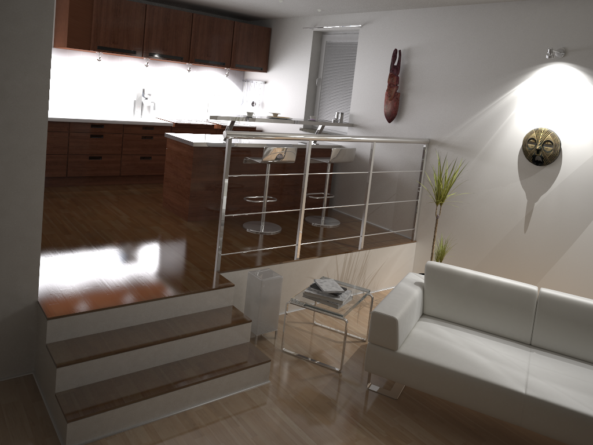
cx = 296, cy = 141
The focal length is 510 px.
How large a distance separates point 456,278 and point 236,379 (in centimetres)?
160

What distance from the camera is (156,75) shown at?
6.96 m

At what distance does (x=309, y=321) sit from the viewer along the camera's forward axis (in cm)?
410

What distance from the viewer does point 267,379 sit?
319 cm

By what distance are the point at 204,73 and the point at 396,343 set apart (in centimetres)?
528

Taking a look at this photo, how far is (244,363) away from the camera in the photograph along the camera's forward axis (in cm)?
311

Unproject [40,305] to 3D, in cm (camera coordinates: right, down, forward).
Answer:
(-149, 96, 295)

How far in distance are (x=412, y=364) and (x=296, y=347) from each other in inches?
39.2

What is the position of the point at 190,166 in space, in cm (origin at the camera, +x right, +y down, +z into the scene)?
(-104, 25, 495)

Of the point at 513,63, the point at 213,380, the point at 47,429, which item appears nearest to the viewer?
the point at 47,429

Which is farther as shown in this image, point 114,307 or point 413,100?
point 413,100

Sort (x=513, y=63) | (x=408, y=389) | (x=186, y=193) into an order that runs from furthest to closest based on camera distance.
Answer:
(x=186, y=193), (x=513, y=63), (x=408, y=389)

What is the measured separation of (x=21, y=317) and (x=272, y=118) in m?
2.97

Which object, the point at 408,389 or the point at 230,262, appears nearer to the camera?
the point at 408,389

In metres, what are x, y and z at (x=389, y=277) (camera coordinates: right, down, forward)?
(0.91, 1.34, 4.98)

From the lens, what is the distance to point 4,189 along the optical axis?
2808 millimetres

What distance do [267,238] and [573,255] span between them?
2.55m

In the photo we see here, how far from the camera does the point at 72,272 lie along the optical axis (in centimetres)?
346

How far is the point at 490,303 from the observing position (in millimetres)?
3344

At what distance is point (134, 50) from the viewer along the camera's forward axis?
6103 millimetres

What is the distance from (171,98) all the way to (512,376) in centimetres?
558

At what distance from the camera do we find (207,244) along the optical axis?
434 cm

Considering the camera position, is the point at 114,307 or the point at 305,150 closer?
the point at 114,307
